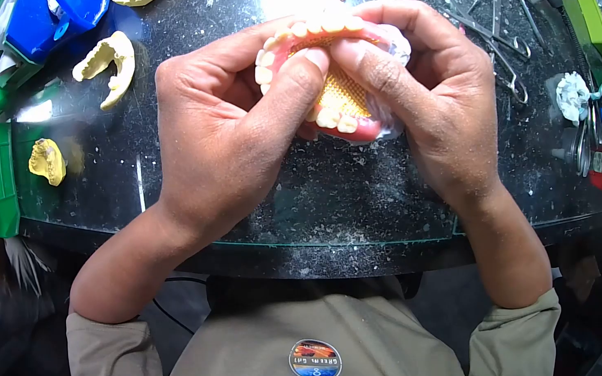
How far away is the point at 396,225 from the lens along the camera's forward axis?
20.0 cm

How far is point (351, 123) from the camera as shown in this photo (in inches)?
4.44

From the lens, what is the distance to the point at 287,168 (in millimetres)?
188

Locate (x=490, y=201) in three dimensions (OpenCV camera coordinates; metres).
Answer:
(0.113, 0.008, 0.119)

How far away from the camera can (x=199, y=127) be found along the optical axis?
0.297 feet

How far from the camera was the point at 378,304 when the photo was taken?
0.27 m

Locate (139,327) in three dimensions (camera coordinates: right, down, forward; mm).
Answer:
(-160, 139, 184)

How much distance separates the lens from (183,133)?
89 mm

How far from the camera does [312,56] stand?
103 mm

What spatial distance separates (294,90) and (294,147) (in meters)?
0.09

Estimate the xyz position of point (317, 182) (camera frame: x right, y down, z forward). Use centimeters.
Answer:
(1.3, -0.4, 19.1)

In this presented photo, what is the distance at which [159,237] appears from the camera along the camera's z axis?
11.8cm

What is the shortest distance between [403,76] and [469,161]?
52mm

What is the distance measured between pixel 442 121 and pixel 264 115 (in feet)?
0.25

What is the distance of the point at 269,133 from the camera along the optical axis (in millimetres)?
90
